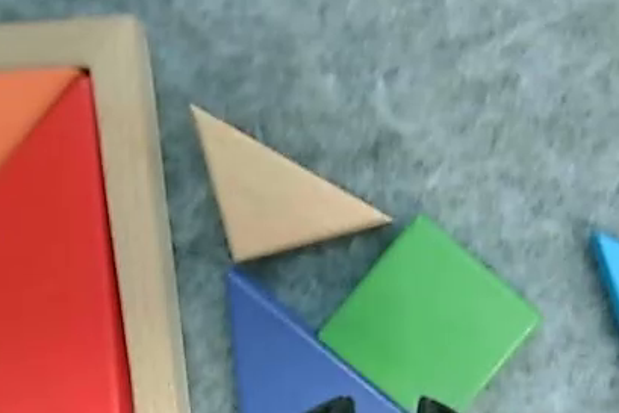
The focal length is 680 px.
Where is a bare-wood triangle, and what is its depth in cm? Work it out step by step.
Location: (273, 201)
Edges: (235, 261), (292, 161)
Span in the image = √((292 − 235)² + (261 − 161)²) = 115 px
Real span ≈ 2.4 cm
Depth = focal length × real span ÷ span in the image = 680 × 2.4 ÷ 115 = 14.2 cm
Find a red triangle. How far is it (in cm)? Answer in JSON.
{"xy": [24, 277], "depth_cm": 14.3}
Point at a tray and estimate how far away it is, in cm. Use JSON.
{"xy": [152, 232], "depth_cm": 14.4}
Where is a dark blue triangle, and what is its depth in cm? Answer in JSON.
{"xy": [282, 374], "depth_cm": 14.7}
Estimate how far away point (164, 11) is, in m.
0.15
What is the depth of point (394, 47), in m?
0.15
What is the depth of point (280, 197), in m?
0.14
